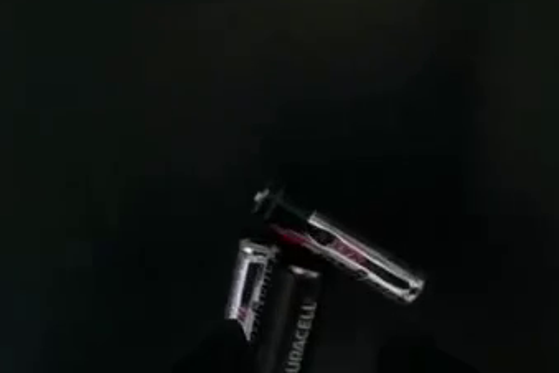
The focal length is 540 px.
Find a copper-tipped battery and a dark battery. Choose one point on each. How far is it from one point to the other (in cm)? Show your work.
Copper-tipped battery: pixel (281, 365), depth ~ 13.6 cm
Dark battery: pixel (304, 228), depth ~ 13.0 cm
Gap across the image ~ 3.5 cm
Depth gap = 13.6 - 13.0 = 0.6 cm
Total distance = sqrt(gap across the image**2 + depth gap**2) = sqrt(3.5**2 + 0.6**2) = 3.6 cm
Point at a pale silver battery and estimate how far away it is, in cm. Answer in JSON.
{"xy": [256, 256], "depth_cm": 13.3}
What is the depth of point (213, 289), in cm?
14.3
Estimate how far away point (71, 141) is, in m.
0.137
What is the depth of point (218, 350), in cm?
9.0
